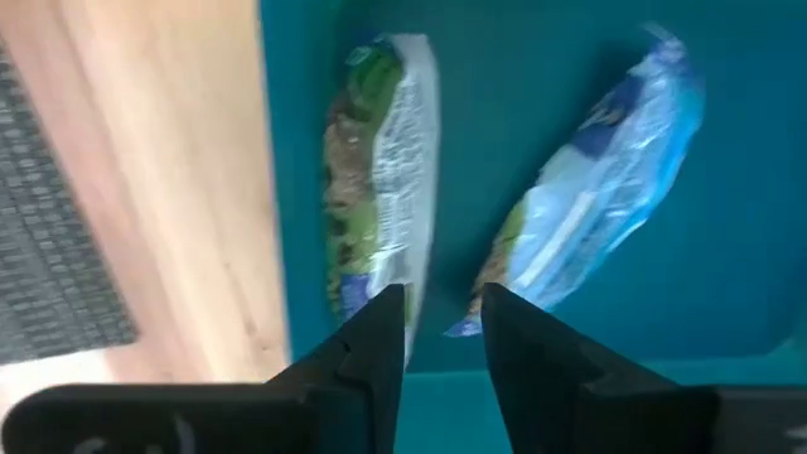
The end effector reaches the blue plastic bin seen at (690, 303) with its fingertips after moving 13.2 cm to the right, 4.9 cm down and 8.1 cm forward.
